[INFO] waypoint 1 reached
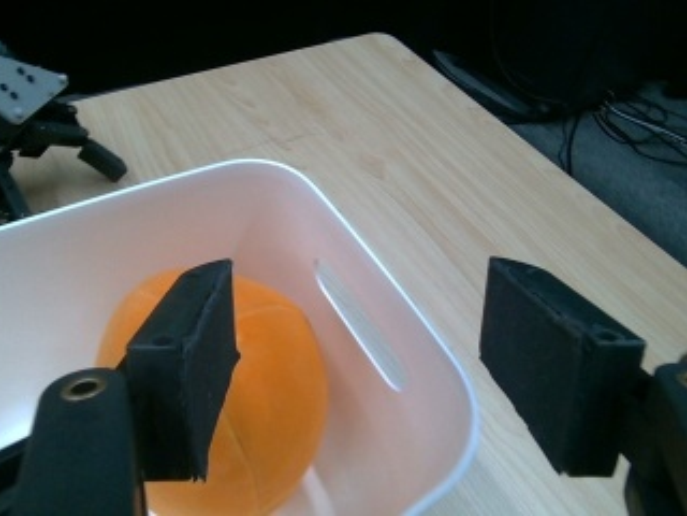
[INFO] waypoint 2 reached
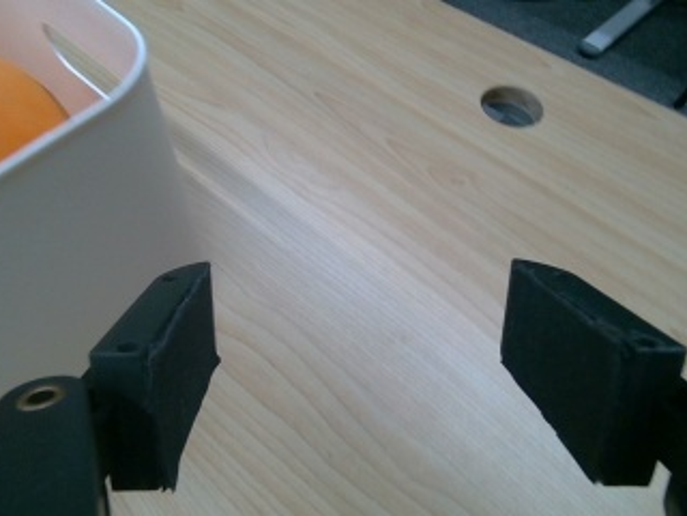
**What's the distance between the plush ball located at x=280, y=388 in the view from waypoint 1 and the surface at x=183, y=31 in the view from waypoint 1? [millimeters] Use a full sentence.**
The 3D distance between the plush ball located at x=280, y=388 in the view from waypoint 1 and the surface at x=183, y=31 in the view from waypoint 1 comes to 1316 mm.

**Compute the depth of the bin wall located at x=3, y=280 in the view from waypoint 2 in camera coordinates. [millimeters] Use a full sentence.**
The z-distance from the camera to the bin wall located at x=3, y=280 in the view from waypoint 2 is 156 mm.

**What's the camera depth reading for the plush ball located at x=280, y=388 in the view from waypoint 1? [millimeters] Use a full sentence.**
Measured from the camera, the plush ball located at x=280, y=388 in the view from waypoint 1 is 187 mm away.

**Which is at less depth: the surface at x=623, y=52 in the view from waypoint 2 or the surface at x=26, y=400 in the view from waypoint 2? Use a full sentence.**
Comparing how far the surface at x=623, y=52 in the view from waypoint 2 and the surface at x=26, y=400 in the view from waypoint 2 are from the camera, the nearer is the surface at x=26, y=400 in the view from waypoint 2.

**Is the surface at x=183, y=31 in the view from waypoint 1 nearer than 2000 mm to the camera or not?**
yep

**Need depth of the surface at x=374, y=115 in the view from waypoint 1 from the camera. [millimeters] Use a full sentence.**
The surface at x=374, y=115 in the view from waypoint 1 appears at a camera distance of 529 mm.

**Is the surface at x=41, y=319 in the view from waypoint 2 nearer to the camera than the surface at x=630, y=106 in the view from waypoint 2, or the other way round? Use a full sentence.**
Comparing how far the surface at x=630, y=106 in the view from waypoint 2 and the surface at x=41, y=319 in the view from waypoint 2 are from the camera, the nearer is the surface at x=41, y=319 in the view from waypoint 2.

